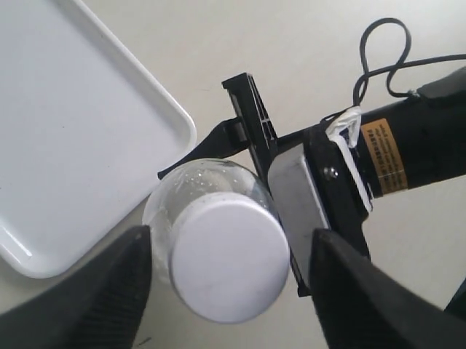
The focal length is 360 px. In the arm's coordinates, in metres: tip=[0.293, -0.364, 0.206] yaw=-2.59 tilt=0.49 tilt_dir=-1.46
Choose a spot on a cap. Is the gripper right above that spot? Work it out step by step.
Cap: at (228, 258)
Where the gripper would land: (236, 254)
Error right in the image ≈ -0.003 m
Error up in the image ≈ -0.002 m
Image right, in the arm's axes = (cos(yaw), sin(yaw)) = (cos(-2.59), sin(-2.59)) = (-0.852, -0.524)
Image up, in the arm's axes = (-sin(yaw), cos(yaw)) = (0.524, -0.852)
Move = error right * image right + error up * image up = -0.003 * (-0.852, -0.524) + (-0.002) * (0.524, -0.852) = (0.002, 0.003) m
New position = tip + move = (0.293, -0.364) + (0.002, 0.003) = (0.295, -0.361) m
Distance to move = sqrt(0.002^2 + 0.003^2) = 0.004 m
Lined up (within 0.02 m)? 0.004 < 0.02, so yes
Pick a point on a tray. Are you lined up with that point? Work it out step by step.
Tray: at (73, 131)
Where the gripper would land: (236, 254)
Error right in the image ≈ -0.097 m
Error up in the image ≈ 0.073 m
Image right, in the arm's axes = (cos(yaw), sin(yaw)) = (cos(-2.59), sin(-2.59)) = (-0.852, -0.524)
Image up, in the arm's axes = (-sin(yaw), cos(yaw)) = (0.524, -0.852)
Move = error right * image right + error up * image up = -0.097 * (-0.852, -0.524) + 0.073 * (0.524, -0.852) = (0.121, -0.011) m
New position = tip + move = (0.293, -0.364) + (0.121, -0.011) = (0.414, -0.375) m
Distance to move = sqrt(0.121^2 + (-0.011)^2) = 0.121 m
Lined up (within 0.02 m)? 0.121 >= 0.02, so no
